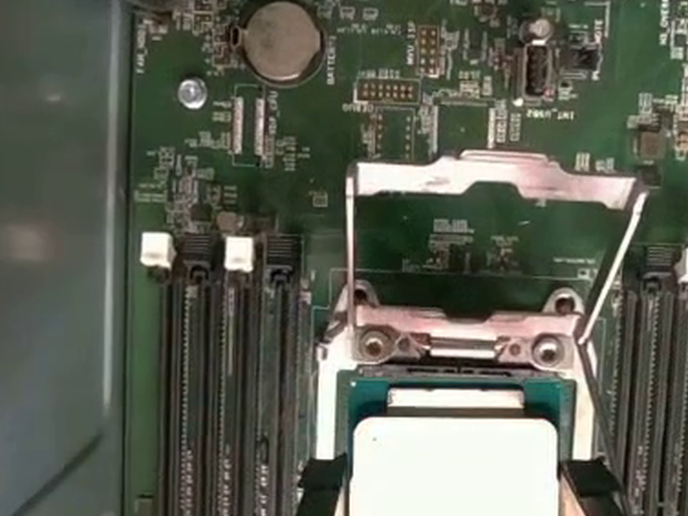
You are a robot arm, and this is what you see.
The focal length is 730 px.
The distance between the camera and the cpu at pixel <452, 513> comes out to 14.7 centimetres.
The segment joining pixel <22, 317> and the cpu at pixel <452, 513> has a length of 9.6 centimetres.
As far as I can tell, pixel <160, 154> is 19.9 centimetres from the camera.
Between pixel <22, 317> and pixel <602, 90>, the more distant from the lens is pixel <602, 90>.
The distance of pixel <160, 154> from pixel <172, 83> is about 1.9 centimetres.
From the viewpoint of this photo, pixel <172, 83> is 19.7 centimetres away.
